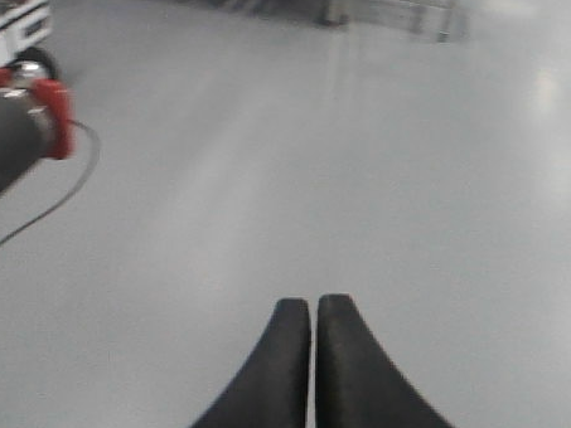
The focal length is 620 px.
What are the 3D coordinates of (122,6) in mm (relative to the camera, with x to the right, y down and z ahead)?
(-748, -957, 2875)

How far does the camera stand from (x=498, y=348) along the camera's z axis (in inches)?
56.44

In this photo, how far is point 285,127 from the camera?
7.016 ft

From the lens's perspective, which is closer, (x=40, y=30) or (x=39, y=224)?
(x=39, y=224)

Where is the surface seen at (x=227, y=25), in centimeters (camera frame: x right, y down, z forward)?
(-26.3, -85.6, 280.3)

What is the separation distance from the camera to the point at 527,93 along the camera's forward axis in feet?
8.155

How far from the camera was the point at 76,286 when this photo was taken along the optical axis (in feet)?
4.936

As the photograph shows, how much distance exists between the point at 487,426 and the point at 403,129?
1.171m

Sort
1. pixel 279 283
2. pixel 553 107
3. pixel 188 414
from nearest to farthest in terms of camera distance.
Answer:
pixel 188 414, pixel 279 283, pixel 553 107

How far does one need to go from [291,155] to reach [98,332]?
0.865 meters

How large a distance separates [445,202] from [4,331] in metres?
1.219

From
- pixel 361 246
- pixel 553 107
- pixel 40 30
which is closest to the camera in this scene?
pixel 361 246

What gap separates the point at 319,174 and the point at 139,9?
1477 millimetres

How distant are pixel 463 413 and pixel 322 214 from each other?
0.684 metres

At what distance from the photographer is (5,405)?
1.252 m

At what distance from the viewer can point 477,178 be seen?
1978 millimetres

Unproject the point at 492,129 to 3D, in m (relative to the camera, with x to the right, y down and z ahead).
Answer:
(0.755, -0.311, 2.234)

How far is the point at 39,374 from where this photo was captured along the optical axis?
1.311m

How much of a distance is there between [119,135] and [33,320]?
783 millimetres

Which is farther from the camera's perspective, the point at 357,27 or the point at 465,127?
the point at 357,27

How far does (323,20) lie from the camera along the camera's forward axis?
9.620 ft

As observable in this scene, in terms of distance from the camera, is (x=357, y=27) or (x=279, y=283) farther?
(x=357, y=27)

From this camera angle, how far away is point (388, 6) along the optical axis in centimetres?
316.0
